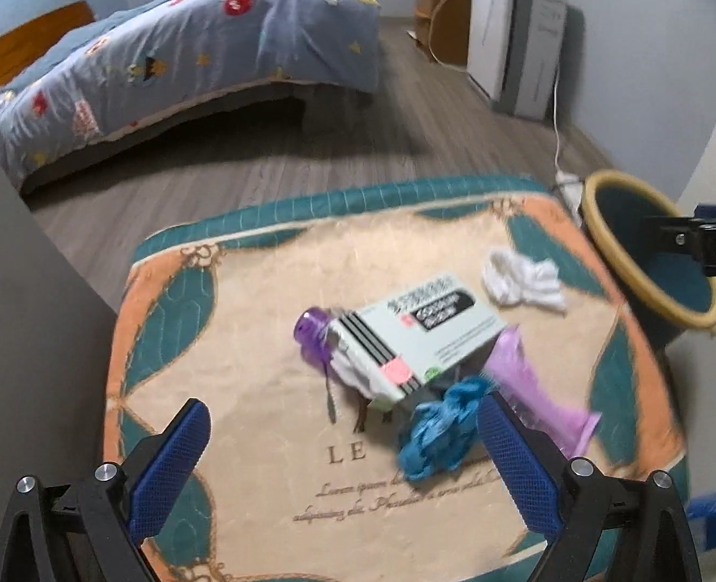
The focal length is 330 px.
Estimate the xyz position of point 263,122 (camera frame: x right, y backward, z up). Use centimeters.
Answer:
(-31.2, -98.9, 57.2)

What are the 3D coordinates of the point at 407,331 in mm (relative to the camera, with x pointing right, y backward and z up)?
(33, -219, -27)

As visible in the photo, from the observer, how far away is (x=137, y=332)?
10.34 inches

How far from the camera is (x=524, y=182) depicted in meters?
0.354

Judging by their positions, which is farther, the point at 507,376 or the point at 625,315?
the point at 625,315

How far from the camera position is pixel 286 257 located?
1.019 ft

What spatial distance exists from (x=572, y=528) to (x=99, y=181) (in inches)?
53.88

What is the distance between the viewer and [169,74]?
0.673 m

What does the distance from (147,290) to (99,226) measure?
73.0cm

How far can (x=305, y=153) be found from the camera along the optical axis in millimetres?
852

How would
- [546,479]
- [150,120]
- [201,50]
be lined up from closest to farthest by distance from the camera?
[546,479]
[201,50]
[150,120]

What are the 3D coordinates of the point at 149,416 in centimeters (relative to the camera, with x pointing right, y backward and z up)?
(-17.0, -21.9, -10.1)

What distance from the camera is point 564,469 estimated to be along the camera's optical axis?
6.3 centimetres

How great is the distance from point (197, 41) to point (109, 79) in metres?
0.327

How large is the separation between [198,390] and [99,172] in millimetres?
1229

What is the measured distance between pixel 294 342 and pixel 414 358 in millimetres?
106

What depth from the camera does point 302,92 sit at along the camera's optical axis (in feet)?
2.494

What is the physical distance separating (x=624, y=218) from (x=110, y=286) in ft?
3.313

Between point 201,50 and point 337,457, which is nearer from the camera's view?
point 337,457

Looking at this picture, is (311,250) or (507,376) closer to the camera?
(507,376)

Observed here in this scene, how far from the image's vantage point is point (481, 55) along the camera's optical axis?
3.315 ft

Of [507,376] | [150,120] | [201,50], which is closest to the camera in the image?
[507,376]

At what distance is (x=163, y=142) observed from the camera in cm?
98.6
